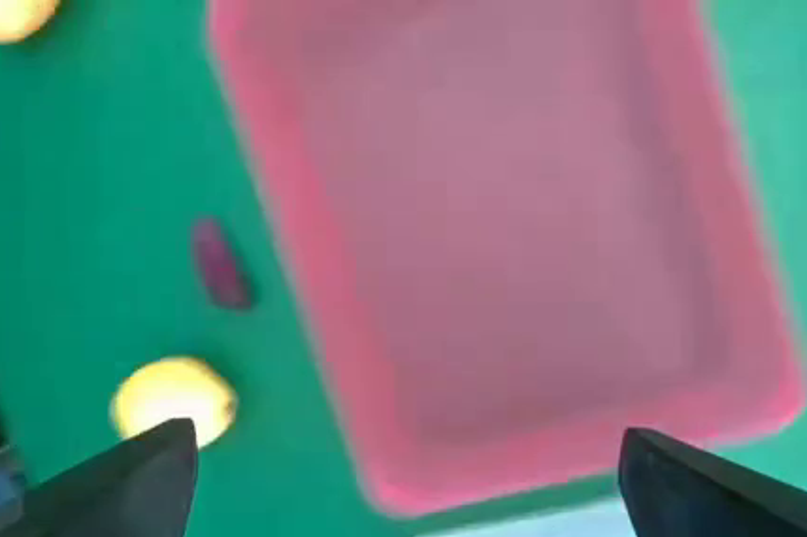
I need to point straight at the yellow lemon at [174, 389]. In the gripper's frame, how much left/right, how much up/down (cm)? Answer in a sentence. It's 11.1cm to the left and 8.3cm down in the gripper's frame.
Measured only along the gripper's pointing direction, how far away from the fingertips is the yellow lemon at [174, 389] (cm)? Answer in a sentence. Along the tool axis, the yellow lemon at [174, 389] sits beyond the tool tip by 20.4cm.
